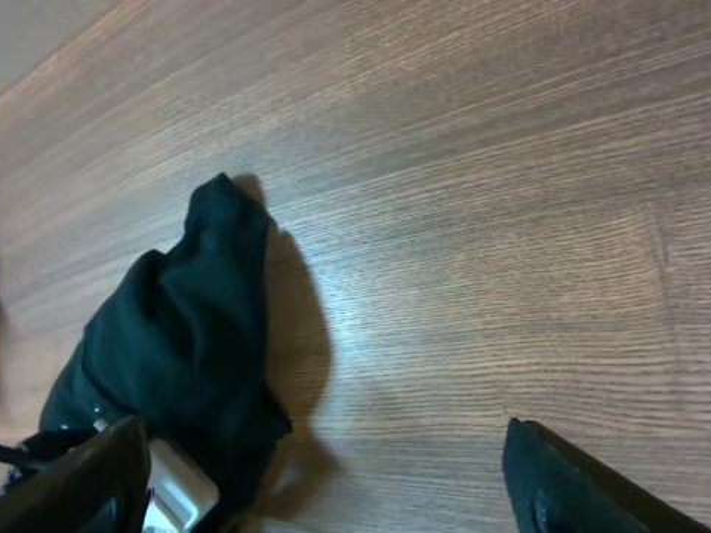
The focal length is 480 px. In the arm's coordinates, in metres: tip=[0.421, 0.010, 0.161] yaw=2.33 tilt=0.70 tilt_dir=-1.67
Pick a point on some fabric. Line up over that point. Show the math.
Fabric: pixel (166, 363)
Going straight down, the gripper lands at: (501, 359)
Gap right in the image ≈ -0.161 m
Gap up in the image ≈ -0.004 m
Image right, in the arm's axes = (cos(yaw), sin(yaw)) = (cos(2.33), sin(2.33)) = (-0.688, 0.725)
Image up, in the arm's axes = (-sin(yaw), cos(yaw)) = (-0.725, -0.688)
Move = gap right · image right + gap up · image up = -0.161 · (-0.688, 0.725) + (-0.004) · (-0.725, -0.688) = (0.114, -0.114) m
Goal = tip + move = (0.421, 0.010) + (0.114, -0.114) = (0.535, -0.104) m
Distance to move = √(0.114² + (-0.114)²) = 0.161 m
Lined up before the move (within 0.02 m)? 0.161 ≥ 0.02, so no
